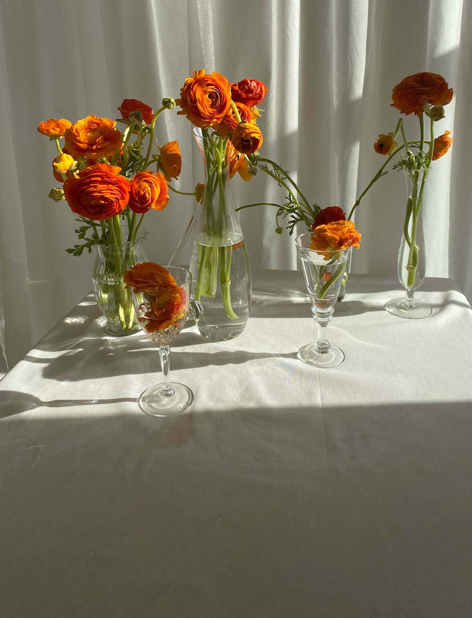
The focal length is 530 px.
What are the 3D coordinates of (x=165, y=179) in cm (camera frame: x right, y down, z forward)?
(-14, -25, 105)

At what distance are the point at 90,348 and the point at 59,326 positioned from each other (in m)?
0.13

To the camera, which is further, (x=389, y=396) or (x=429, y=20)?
(x=429, y=20)

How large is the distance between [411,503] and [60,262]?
1523 millimetres

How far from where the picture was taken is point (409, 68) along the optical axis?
4.49ft

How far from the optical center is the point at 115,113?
1.64 m

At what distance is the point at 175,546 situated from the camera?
0.62 metres

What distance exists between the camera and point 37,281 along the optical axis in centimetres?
192

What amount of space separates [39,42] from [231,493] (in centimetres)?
149

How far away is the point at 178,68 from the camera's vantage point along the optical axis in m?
1.56

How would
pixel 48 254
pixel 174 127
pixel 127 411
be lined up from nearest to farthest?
pixel 127 411
pixel 174 127
pixel 48 254

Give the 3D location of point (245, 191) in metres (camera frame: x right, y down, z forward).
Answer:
(0.03, -0.35, 1.60)

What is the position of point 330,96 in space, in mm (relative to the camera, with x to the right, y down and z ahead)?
(257, -577, 1445)

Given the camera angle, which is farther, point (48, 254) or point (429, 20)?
point (48, 254)

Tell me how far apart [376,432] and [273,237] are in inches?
37.0

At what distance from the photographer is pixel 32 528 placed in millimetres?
646

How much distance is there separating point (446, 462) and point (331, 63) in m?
1.08

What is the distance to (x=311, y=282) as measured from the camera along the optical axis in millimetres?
955

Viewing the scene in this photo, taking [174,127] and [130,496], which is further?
[174,127]

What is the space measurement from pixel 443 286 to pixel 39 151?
4.32ft

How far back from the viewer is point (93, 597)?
561 mm

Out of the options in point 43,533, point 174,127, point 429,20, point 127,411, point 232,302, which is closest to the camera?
point 43,533

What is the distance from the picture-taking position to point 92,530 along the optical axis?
0.64 m
